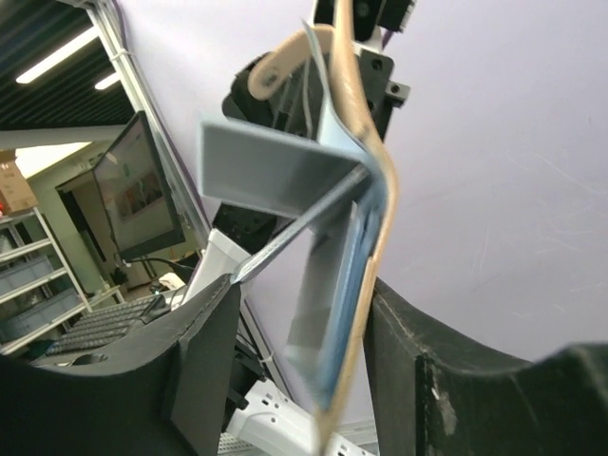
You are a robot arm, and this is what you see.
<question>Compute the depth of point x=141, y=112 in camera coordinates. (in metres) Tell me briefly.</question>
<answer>Relative to the camera, point x=141, y=112 sits at a depth of 0.608 metres.</answer>
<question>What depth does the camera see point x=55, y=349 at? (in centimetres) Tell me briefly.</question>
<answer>The z-distance from the camera to point x=55, y=349 is 82.6 centimetres.</answer>
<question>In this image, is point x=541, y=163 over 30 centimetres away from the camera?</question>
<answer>Yes.</answer>
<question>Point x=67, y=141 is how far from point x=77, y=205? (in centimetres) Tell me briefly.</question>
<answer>Taking depth into account, point x=77, y=205 and point x=67, y=141 are 74.2 centimetres apart.</answer>
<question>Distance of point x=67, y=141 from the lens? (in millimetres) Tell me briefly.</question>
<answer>Point x=67, y=141 sits 4456 millimetres from the camera.</answer>
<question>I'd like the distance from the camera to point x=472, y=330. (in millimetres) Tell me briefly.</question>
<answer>The range from the camera to point x=472, y=330 is 700 millimetres.</answer>
